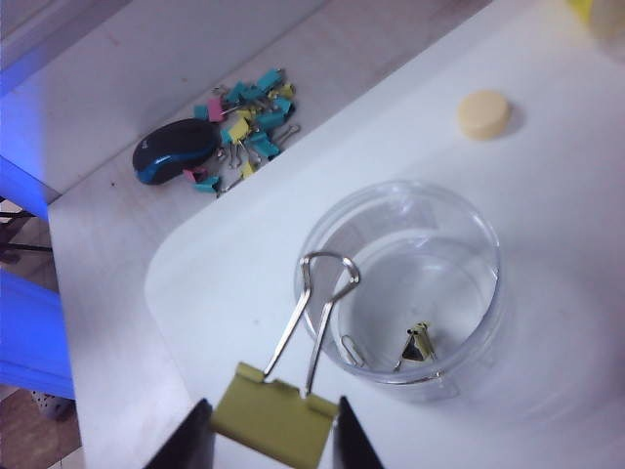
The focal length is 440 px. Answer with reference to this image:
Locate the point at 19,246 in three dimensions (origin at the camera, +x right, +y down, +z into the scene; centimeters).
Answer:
(-110.7, 5.1, 165.1)

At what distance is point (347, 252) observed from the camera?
271mm

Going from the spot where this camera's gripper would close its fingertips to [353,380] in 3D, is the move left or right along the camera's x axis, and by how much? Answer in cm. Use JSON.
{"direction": "right", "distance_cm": 2.9}

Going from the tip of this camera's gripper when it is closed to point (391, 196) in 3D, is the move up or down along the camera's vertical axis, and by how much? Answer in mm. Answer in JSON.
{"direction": "up", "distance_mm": 57}

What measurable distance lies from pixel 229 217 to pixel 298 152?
0.07m

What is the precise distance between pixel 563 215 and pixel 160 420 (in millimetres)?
328

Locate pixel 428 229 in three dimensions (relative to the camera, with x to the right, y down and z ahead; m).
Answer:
(0.069, -0.002, 0.278)

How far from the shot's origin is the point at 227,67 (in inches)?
20.94

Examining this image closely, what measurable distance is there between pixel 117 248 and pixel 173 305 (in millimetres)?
179

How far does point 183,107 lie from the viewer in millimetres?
540

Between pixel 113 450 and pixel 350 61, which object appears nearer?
pixel 113 450

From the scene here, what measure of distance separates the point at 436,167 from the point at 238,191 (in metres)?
0.16

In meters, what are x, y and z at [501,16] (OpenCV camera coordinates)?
(0.141, -0.167, 0.343)

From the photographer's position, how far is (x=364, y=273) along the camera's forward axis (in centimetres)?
28.0

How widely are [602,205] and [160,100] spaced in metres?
0.46

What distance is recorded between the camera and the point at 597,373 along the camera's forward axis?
213 millimetres

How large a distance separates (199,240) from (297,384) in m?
0.14

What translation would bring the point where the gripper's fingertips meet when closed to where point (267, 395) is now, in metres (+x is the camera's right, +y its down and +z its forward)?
(-0.003, 0.000, 0.007)

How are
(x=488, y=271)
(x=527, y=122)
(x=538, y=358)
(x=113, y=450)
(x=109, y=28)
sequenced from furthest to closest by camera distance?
(x=109, y=28), (x=113, y=450), (x=527, y=122), (x=488, y=271), (x=538, y=358)

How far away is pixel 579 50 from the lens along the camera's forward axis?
302 mm

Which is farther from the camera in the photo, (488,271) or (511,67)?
(511,67)

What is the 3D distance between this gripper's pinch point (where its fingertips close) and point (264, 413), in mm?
7

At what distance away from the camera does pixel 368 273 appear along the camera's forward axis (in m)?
0.28

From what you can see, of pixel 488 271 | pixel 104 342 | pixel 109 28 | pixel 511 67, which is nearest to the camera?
pixel 488 271

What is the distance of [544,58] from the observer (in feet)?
1.02

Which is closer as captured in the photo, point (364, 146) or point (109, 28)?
point (364, 146)

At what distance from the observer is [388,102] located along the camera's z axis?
0.35 metres
